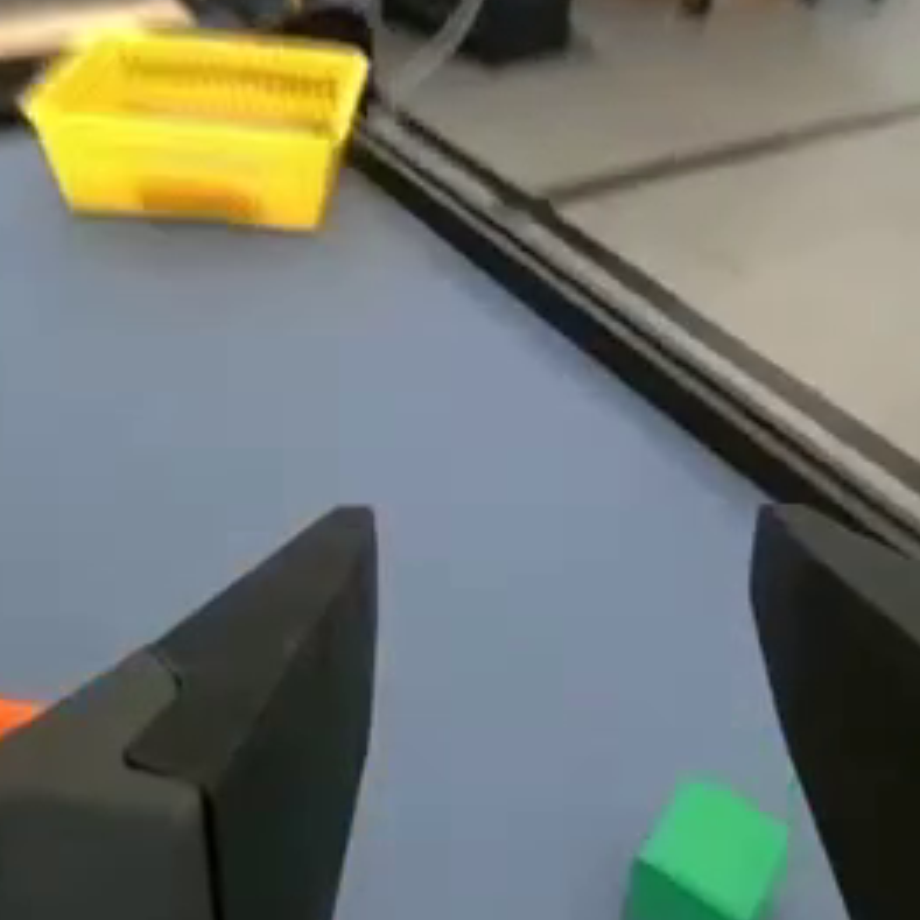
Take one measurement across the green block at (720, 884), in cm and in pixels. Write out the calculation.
Real size ≈ 3.0 cm
Edge pixels: (646, 847), (768, 908)
Size in pixels = √((768 - 646)² + (908 - 847)²) = 136 px
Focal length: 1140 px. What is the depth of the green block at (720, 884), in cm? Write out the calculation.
Distance = focal length · real size / size in pixels = 1140 · 3.0 / 136 = 25.1 cm
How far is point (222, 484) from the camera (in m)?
0.40
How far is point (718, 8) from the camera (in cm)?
365.2
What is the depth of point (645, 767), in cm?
31.1
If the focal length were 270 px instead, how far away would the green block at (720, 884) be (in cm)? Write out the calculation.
Distance = focal length · real size / size in pixels = 270 · 3.0 / 136 = 6.0 cm
